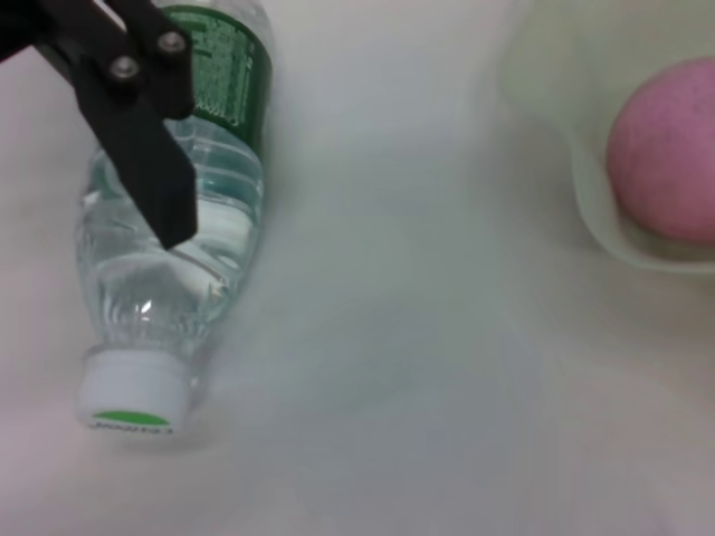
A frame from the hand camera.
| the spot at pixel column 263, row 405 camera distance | 23.0 cm |
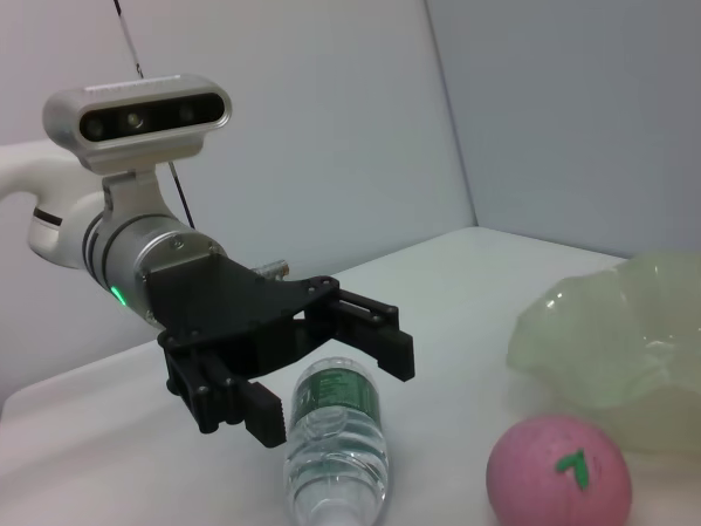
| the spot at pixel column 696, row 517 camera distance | 34.2 cm |
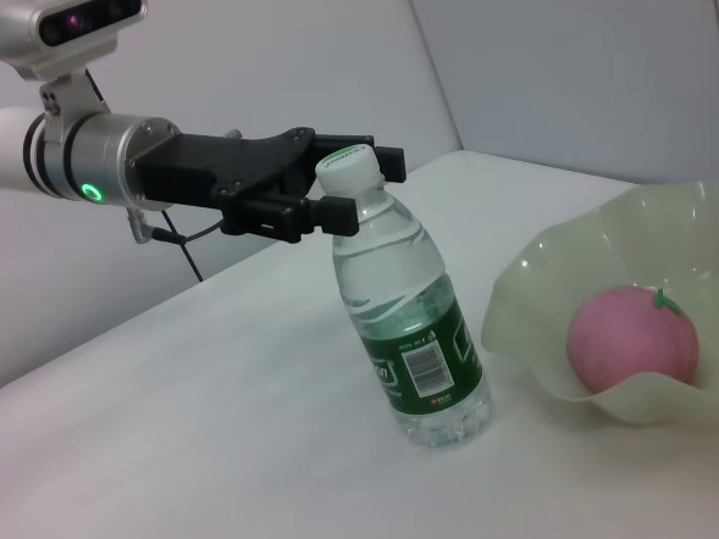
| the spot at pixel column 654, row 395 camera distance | 33.8 cm |
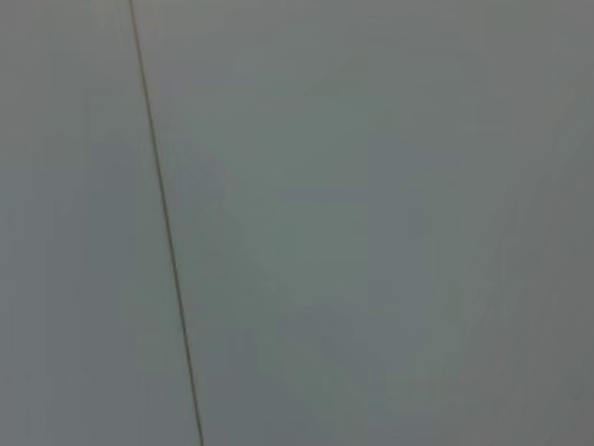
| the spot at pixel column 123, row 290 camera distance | 47.3 cm |
